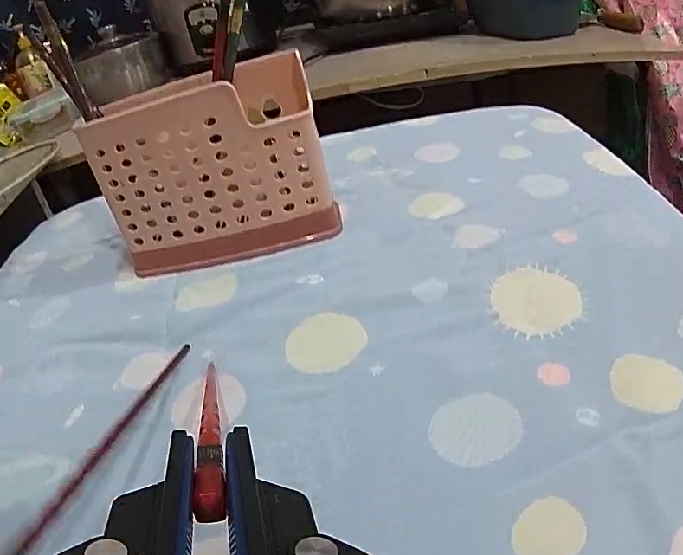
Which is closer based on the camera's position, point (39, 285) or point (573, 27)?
point (39, 285)

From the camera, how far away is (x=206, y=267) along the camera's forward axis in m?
0.43

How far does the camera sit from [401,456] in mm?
258

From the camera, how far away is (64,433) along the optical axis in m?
0.30

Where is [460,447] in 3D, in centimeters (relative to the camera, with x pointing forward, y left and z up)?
(25.5, -6.2, -8.2)

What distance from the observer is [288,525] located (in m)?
0.08

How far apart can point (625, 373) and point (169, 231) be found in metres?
0.35

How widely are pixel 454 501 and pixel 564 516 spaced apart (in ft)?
0.18

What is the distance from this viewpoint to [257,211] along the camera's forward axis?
1.394 ft

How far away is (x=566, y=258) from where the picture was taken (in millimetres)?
361

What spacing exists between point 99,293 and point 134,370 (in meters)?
0.13

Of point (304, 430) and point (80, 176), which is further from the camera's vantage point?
point (80, 176)

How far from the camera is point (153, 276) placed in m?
0.44

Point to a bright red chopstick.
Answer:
(208, 417)

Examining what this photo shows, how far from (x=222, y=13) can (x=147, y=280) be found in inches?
9.19

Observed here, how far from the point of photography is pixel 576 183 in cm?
44.5

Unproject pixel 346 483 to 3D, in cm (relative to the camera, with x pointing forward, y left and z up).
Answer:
(24.9, -0.6, -9.9)

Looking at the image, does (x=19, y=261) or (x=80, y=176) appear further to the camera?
(x=80, y=176)
